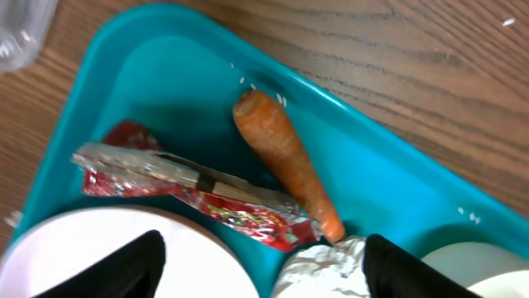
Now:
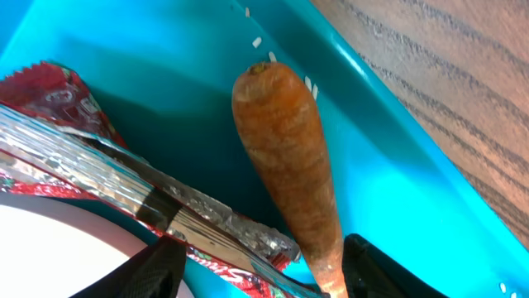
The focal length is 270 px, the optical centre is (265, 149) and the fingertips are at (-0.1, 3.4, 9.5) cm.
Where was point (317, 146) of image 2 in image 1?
[288, 132]
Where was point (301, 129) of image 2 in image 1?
[275, 124]
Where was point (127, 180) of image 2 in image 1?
[186, 171]
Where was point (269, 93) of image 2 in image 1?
[252, 108]
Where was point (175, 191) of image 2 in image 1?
[211, 173]
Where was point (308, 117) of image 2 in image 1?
[278, 116]
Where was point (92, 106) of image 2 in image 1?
[153, 139]
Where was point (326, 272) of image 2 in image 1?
[319, 216]
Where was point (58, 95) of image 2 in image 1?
[135, 136]
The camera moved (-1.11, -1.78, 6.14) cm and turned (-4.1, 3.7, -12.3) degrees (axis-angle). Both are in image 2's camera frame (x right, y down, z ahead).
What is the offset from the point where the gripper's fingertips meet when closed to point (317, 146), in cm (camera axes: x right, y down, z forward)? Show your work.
Same point in image 1: (288, 132)
Lens distortion: small
With the camera's turn undone = (288, 132) rotated by (4.1, -3.7, 12.3) degrees = (276, 116)
Shift in x = 276 - 317 = -41 px
Pixels from centre = 276 - 265 = 11 px
Depth = (focal length * move right - pixels from centre * move ahead) / shift = (270 * (-1.11) - 11 * 6.14) / (-41) = (-299.7 - 67.54) / (-41) = -367.24 / (-41) = 9.0 cm
Right of the camera = (x - centre x) * depth / focal length = (317 - 265) * 9.0 / 270 = 1.7 cm
Down from the camera = (y - centre y) * depth / focal length = (146 - 149) * 9.0 / 270 = -0.1 cm
From the fingertips = (right, down, depth) - fingertips = (1.7, -0.1, 9.0) - (-0.1, 3.4, 9.5) = (1.8, -3.5, -0.5) cm
Between the fingers? no
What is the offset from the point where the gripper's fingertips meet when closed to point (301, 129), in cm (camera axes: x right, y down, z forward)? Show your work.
Same point in image 1: (275, 124)
Lens distortion: small
With the camera's turn undone = (275, 124) rotated by (4.1, -3.7, 12.3) degrees = (265, 105)
Shift in x = 265 - 301 = -36 px
Pixels from centre = 265 - 265 = 0 px
Depth = (focal length * move right - pixels from centre * move ahead) / shift = (270 * (-1.11) - 0 * 6.14) / (-36) = (-299.7 - 0) / (-36) = -299.7 / (-36) = 8.3 cm
Right of the camera = (x - centre x) * depth / focal length = (301 - 265) * 8.3 / 270 = 1.1 cm
Down from the camera = (y - centre y) * depth / focal length = (129 - 149) * 8.3 / 270 = -0.6 cm
From the fingertips = (right, down, depth) - fingertips = (1.1, -0.6, 8.3) - (-0.1, 3.4, 9.5) = (1.2, -4.0, -1.2) cm
Between the fingers? no
